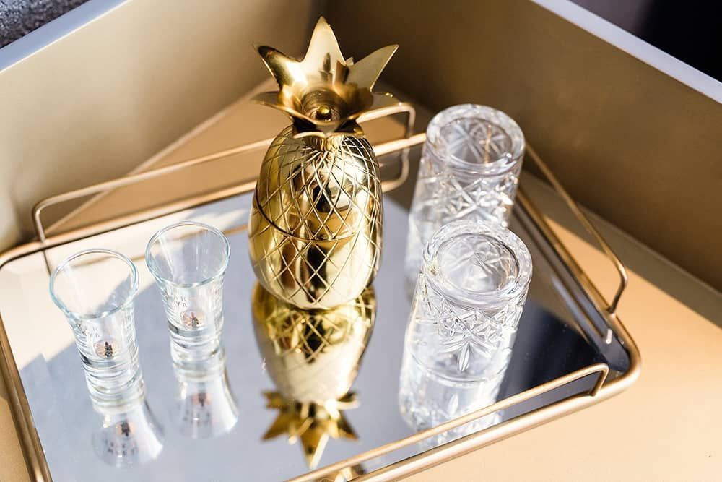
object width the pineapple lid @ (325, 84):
9.3 centimetres
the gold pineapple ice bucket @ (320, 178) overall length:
19.0 centimetres
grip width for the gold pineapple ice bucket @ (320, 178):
8.0 centimetres
